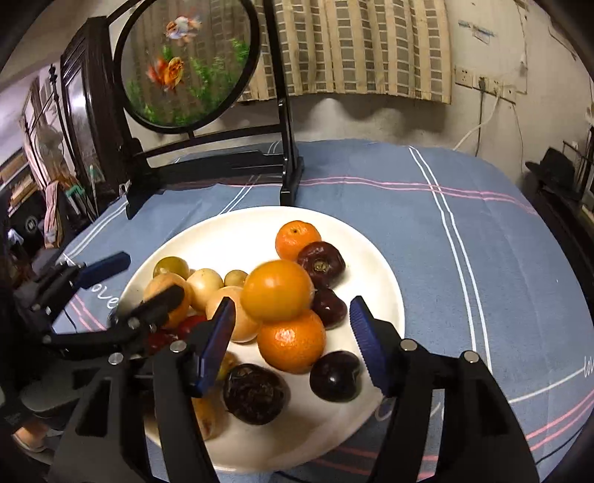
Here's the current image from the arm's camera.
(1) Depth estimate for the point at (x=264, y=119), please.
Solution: approximately 91.6 centimeters
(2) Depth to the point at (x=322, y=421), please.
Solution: approximately 11.0 centimeters
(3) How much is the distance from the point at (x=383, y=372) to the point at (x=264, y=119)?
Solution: approximately 105.1 centimeters
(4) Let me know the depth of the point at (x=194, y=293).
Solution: approximately 16.7 centimeters
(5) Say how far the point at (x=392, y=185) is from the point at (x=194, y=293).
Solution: approximately 29.1 centimeters
